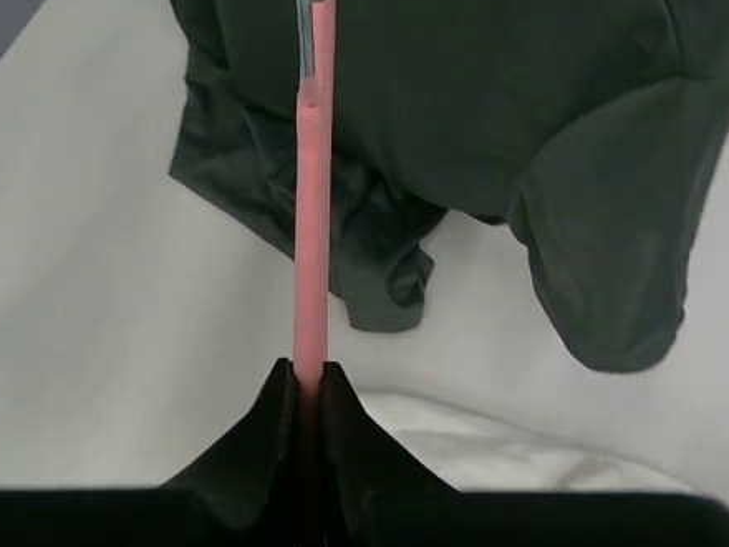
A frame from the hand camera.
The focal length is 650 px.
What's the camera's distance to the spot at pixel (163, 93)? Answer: Approx. 58.4 cm
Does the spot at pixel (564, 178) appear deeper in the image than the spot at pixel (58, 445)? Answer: Nope
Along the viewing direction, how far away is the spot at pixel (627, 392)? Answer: Approx. 51.0 cm
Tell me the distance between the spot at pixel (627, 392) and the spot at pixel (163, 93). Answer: Approx. 47.0 cm
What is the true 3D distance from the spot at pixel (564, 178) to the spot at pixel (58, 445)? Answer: Approx. 39.4 cm
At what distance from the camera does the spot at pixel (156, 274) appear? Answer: Approx. 51.7 cm
